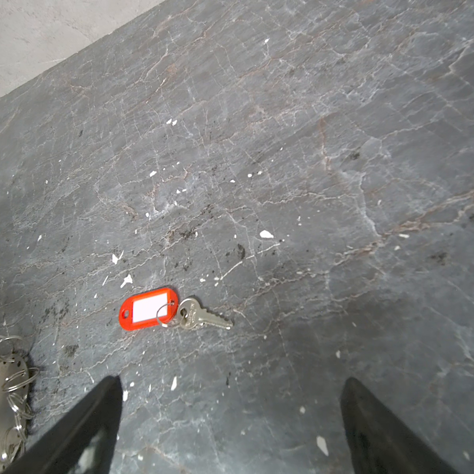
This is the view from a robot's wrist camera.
Question: From the wrist camera, does the small metal key show up left or right of the gripper?
Answer: Pretty sure it's left.

Question: How far forward must the end effector still travel before its fingertips come level with the white label? No need to be exact.
Answer: Around 8 cm to go.

Question: Operator check: the white label left or right of TCP?
Answer: Confirmed: left.

Question: Would moving the gripper 11 cm in its pointing direction leave it still before the small metal key? (Y/N)
Answer: N

